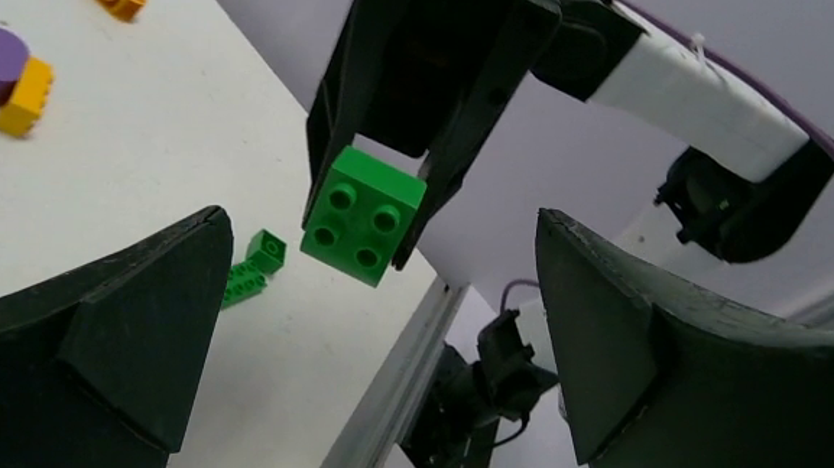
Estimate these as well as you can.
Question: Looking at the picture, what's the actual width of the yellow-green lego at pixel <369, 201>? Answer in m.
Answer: Roughly 0.032 m.

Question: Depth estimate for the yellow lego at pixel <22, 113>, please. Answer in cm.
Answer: Roughly 43.2 cm.

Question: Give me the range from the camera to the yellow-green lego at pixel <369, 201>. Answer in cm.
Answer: Roughly 19.0 cm.

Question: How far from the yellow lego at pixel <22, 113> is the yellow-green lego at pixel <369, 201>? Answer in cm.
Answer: Roughly 37.3 cm.

